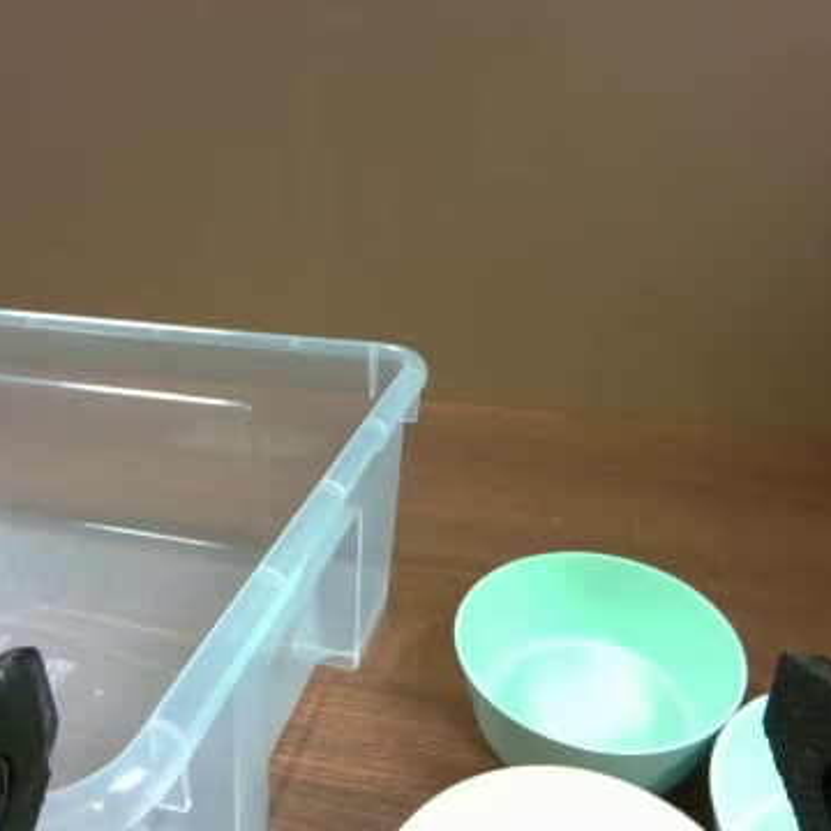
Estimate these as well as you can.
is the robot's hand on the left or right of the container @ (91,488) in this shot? Right.
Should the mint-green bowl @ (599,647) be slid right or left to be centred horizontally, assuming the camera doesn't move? Left.
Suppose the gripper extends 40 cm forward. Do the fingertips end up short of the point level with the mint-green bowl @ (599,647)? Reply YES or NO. NO.
